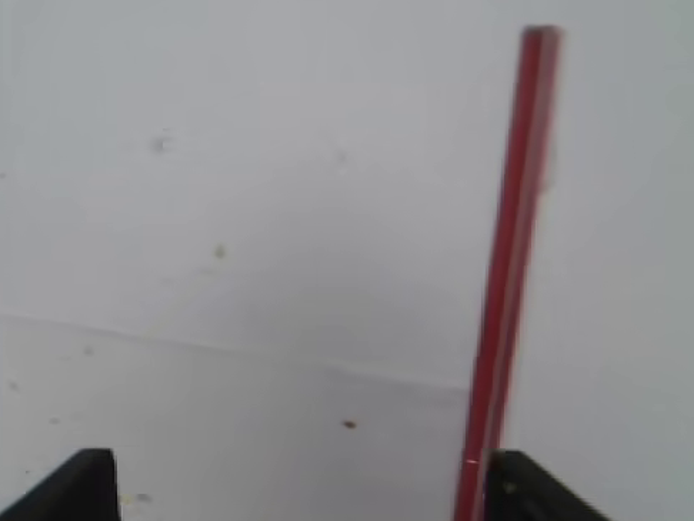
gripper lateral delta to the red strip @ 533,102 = right 6.5 cm
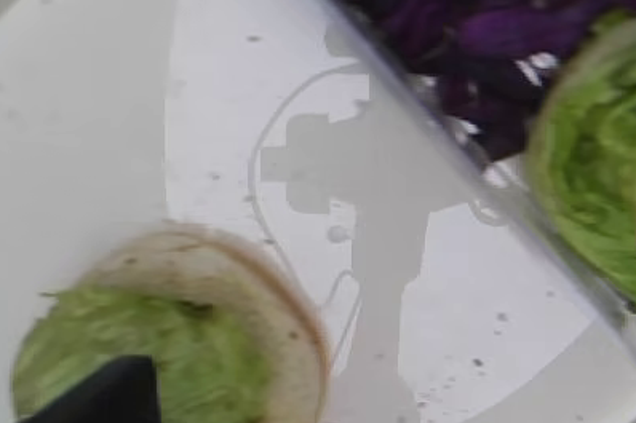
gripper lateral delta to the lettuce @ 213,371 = left 6.0 cm
